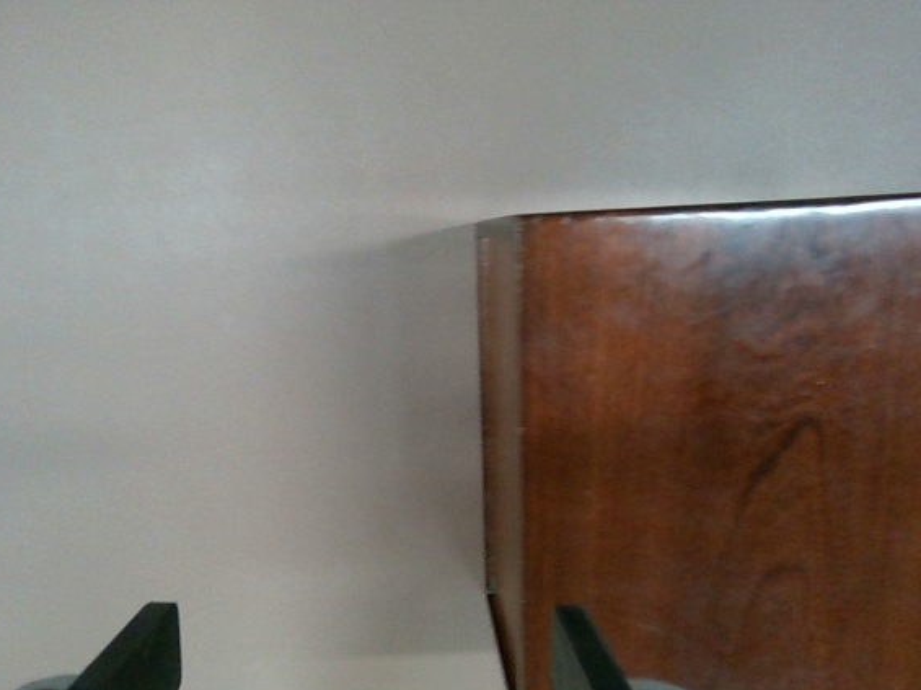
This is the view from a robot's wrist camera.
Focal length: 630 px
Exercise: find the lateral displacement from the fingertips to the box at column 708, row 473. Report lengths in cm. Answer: 18.0 centimeters right
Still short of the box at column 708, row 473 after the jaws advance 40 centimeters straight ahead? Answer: no
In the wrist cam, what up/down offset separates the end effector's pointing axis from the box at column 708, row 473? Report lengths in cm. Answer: 0.4 centimeters up
